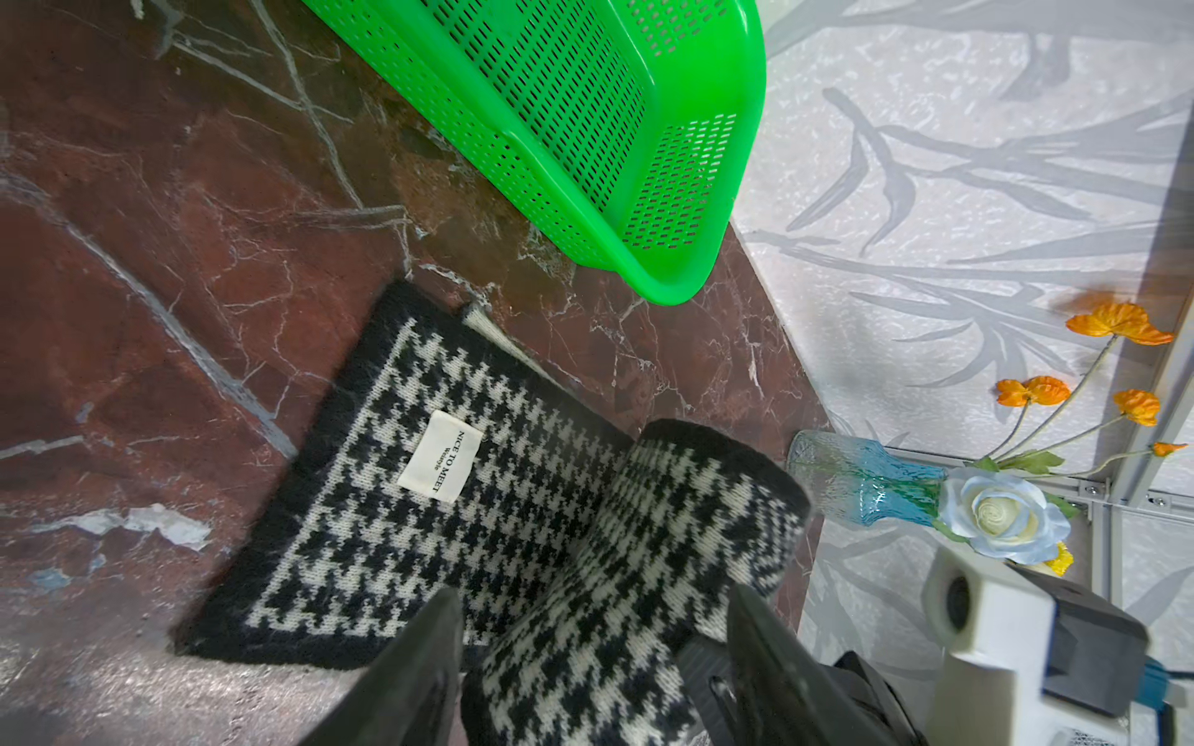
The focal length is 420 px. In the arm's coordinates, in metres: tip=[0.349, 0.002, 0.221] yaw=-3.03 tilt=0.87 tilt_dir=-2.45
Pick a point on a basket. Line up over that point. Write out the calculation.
Basket: at (744, 128)
Going straight down, the gripper lands at: (594, 607)
Error right in the picture ~ 0.272 m
Error up in the picture ~ 0.230 m
Picture right, in the arm's axes = (cos(yaw), sin(yaw)) = (cos(-3.03), sin(-3.03)) = (-0.994, -0.111)
Picture up, in the arm's axes = (-sin(yaw), cos(yaw)) = (0.111, -0.994)
Move = error right * picture right + error up * picture up = 0.272 * (-0.994, -0.111) + 0.230 * (0.111, -0.994) = (-0.245, -0.259) m
Goal = tip + move = (0.349, 0.002) + (-0.245, -0.259) = (0.104, -0.257) m
Length of the move = sqrt((-0.245)**2 + (-0.259)**2) = 0.357 m
Lined up before moving (within 0.02 m)? 0.357 >= 0.02, so no
